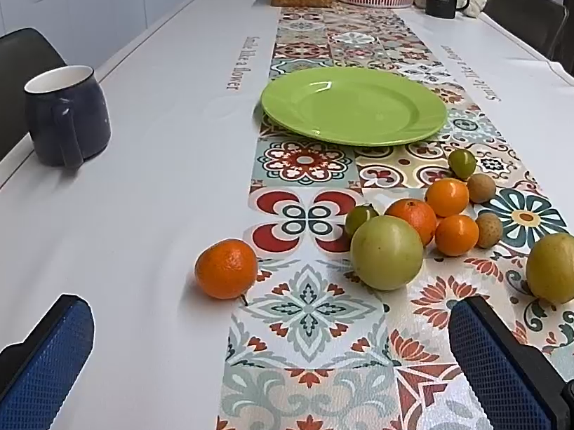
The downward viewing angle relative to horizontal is 39 deg.
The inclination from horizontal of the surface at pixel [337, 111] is 3 deg.
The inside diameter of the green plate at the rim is 19.1 cm.
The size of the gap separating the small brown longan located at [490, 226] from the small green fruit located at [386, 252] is 6.8 cm.
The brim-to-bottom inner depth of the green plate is 1.6 cm.
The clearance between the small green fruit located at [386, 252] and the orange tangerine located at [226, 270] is 6.0 cm.
